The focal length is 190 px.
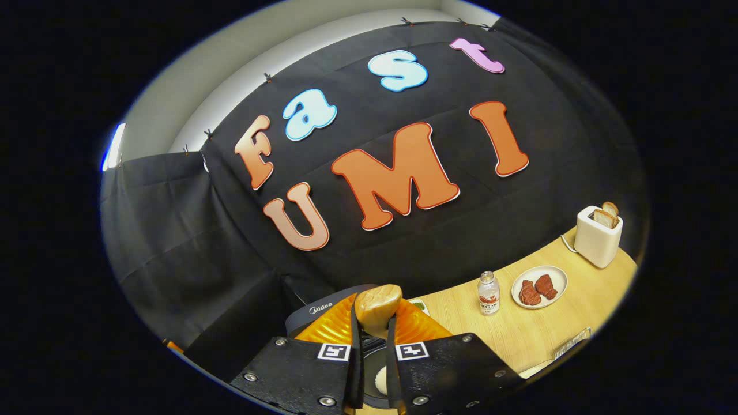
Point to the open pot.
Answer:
(377, 380)

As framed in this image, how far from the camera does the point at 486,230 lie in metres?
0.573

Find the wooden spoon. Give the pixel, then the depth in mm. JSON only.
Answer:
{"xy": [377, 306], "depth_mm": 100}

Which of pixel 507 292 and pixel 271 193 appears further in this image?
pixel 271 193

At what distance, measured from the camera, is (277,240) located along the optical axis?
2.738ft

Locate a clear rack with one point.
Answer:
(570, 343)

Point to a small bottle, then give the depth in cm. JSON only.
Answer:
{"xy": [488, 292], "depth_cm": 36.1}

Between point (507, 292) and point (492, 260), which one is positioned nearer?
point (507, 292)

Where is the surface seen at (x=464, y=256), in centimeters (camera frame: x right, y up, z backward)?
(35.2, -19.2, -61.8)

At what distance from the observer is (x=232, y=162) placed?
71.1cm

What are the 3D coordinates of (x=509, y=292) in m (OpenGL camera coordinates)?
(0.459, -0.306, -0.428)

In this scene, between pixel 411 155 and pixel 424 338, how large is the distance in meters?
0.560

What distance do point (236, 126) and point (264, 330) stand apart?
1134 millimetres

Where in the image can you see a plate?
(539, 287)

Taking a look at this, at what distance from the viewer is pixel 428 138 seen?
522mm

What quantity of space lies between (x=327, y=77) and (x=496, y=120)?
2.136ft

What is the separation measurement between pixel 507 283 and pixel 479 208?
333mm

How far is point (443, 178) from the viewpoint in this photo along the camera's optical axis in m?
0.553

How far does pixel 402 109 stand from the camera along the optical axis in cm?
51.2

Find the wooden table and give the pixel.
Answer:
(536, 329)

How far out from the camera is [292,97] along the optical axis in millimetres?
569

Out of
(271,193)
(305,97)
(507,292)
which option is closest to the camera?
(507,292)

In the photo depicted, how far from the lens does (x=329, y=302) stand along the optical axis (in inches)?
8.53
